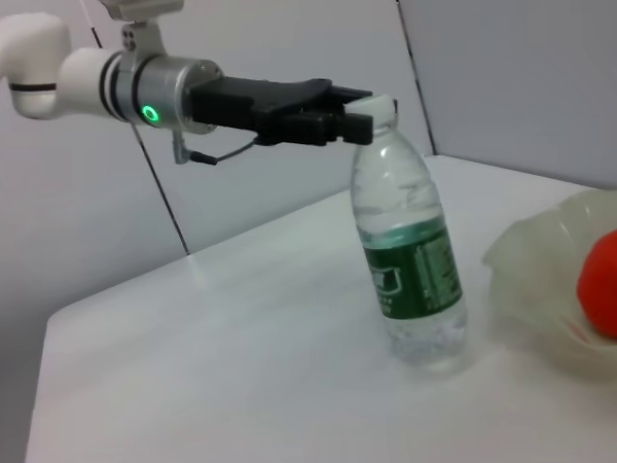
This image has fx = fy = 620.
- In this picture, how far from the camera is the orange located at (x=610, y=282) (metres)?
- 0.401 metres.
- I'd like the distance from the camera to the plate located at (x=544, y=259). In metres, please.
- 0.483 metres.
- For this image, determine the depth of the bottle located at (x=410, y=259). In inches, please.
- 16.5 inches.
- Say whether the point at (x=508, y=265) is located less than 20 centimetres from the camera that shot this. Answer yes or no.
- No.
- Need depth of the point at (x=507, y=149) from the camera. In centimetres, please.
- 79.1 centimetres.
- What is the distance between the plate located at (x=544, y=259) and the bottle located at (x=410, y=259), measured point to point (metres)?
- 0.131 metres.
